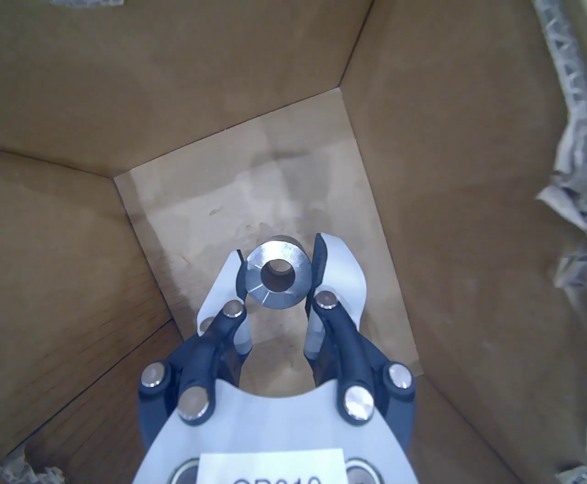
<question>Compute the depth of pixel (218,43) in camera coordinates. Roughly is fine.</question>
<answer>10cm</answer>
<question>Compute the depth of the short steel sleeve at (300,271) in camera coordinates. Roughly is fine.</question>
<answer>11cm</answer>
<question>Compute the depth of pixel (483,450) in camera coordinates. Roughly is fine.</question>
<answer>14cm</answer>
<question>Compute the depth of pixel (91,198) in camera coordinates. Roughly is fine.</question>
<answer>17cm</answer>
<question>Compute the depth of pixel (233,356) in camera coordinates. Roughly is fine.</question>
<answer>9cm</answer>
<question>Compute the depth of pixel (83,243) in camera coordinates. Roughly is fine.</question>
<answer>15cm</answer>
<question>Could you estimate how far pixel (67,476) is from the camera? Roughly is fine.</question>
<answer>10cm</answer>
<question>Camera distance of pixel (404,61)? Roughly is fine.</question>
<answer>10cm</answer>
